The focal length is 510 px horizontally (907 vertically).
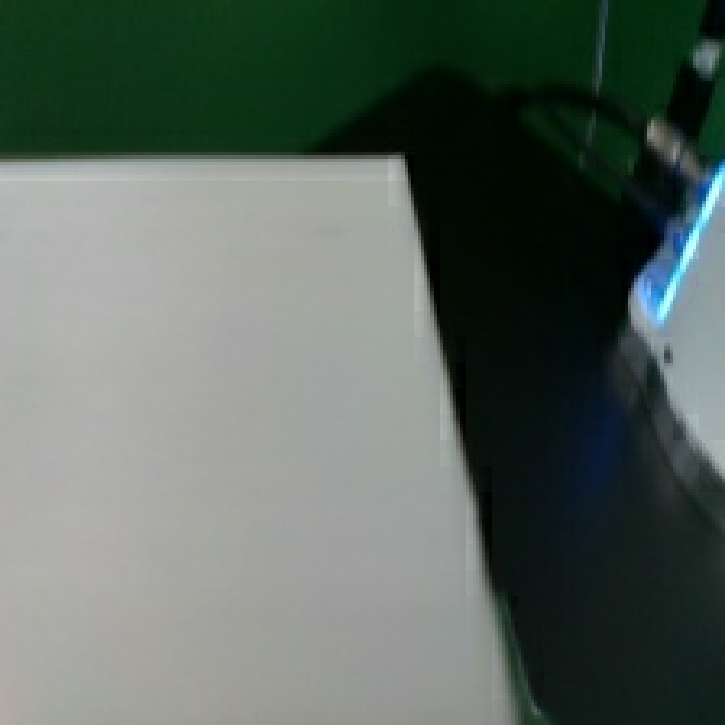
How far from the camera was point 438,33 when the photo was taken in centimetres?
59.4
